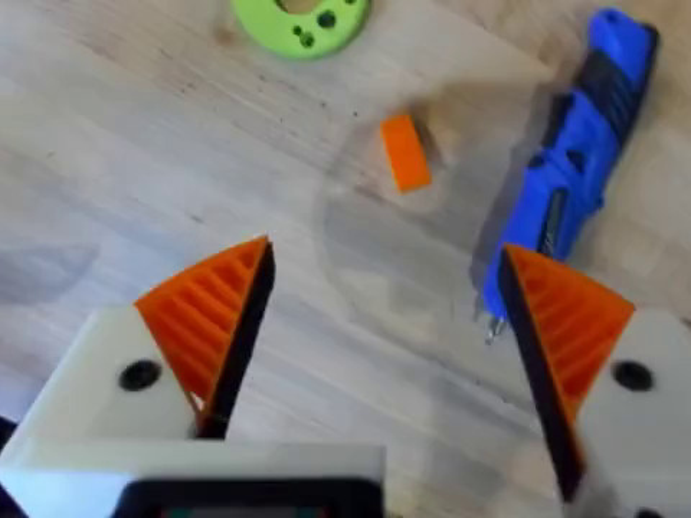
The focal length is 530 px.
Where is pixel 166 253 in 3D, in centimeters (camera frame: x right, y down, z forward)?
(-13.6, -0.4, 40.9)

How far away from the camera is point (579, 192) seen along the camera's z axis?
328 millimetres

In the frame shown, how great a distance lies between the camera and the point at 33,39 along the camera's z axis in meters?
0.382

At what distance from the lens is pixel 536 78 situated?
353mm

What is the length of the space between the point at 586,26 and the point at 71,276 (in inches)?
16.49

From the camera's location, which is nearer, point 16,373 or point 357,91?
point 357,91

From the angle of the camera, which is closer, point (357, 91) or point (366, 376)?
point (357, 91)

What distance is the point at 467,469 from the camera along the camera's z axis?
1.411ft

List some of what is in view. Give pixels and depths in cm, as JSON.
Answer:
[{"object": "screwdriver", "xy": [582, 137], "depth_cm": 32.3}]

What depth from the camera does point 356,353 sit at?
41.4cm

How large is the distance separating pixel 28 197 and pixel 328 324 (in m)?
0.246

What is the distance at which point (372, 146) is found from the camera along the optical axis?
0.375 m

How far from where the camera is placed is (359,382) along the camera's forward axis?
0.420m

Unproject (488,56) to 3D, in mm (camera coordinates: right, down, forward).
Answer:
(98, -139, 353)

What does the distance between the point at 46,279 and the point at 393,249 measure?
10.68 inches

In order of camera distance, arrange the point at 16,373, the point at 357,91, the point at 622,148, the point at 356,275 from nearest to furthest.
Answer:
the point at 622,148 < the point at 357,91 < the point at 356,275 < the point at 16,373

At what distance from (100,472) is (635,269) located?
0.376 meters

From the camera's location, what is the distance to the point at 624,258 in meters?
0.375
